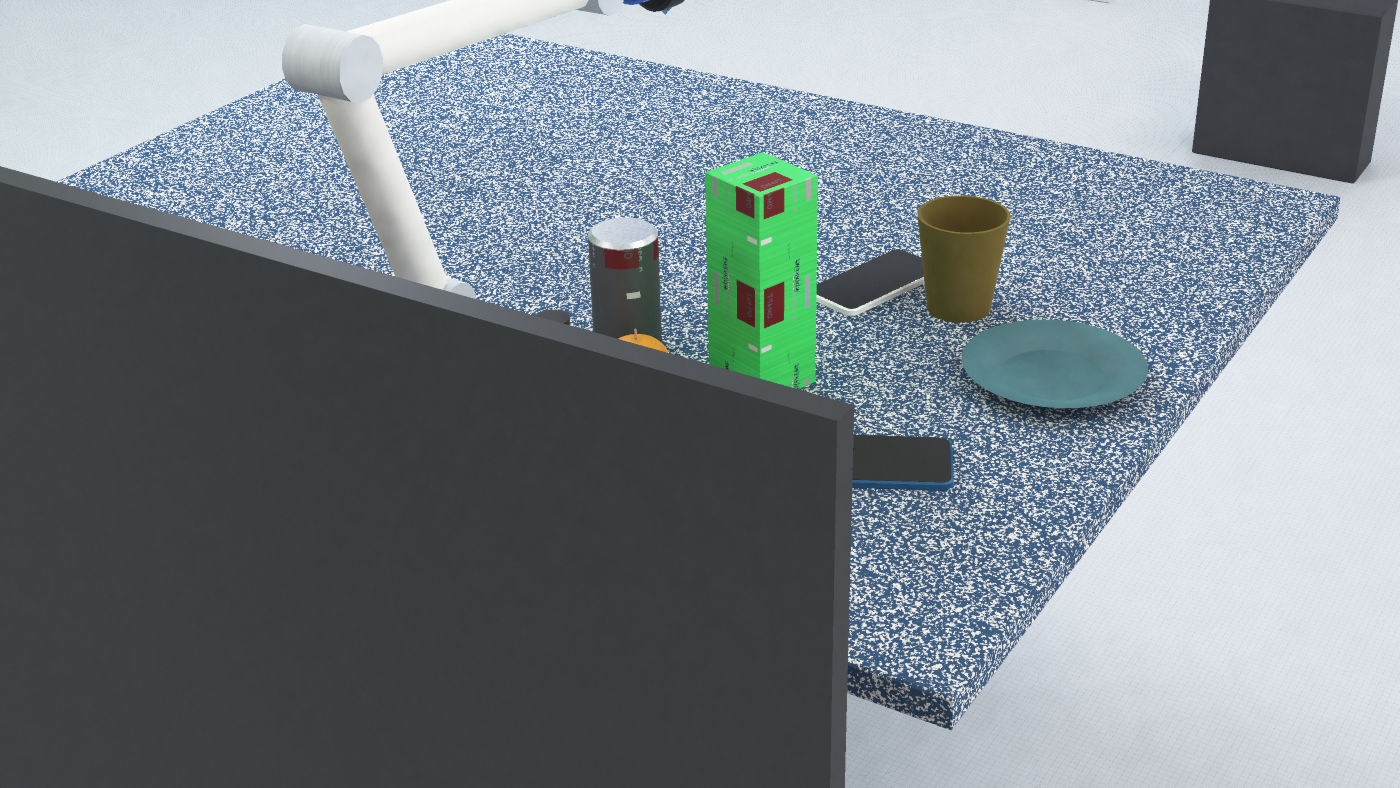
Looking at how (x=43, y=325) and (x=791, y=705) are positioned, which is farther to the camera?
(x=43, y=325)

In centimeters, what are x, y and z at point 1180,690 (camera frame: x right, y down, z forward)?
(63.4, 39.1, 248.4)

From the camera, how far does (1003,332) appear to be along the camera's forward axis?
5.907 ft

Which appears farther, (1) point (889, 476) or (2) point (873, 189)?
(2) point (873, 189)

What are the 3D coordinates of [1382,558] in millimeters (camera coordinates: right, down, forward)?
(991, 239, 2736)

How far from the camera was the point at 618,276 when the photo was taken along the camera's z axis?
175.1 centimetres

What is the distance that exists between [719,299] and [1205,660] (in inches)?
45.32

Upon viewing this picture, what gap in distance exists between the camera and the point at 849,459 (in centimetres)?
105.0

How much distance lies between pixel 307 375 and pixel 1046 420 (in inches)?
28.39

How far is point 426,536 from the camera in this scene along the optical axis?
4.109 ft

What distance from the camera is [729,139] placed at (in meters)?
2.274

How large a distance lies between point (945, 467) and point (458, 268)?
2.054 feet

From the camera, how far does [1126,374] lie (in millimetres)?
1731

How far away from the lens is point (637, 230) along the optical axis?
176.3 centimetres

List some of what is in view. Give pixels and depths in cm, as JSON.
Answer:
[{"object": "can", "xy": [625, 278], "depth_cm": 175.2}, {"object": "box", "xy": [762, 269], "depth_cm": 164.9}]

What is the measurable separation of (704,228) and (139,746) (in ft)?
2.704

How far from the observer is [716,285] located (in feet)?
5.595

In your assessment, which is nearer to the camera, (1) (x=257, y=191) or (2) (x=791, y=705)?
(2) (x=791, y=705)
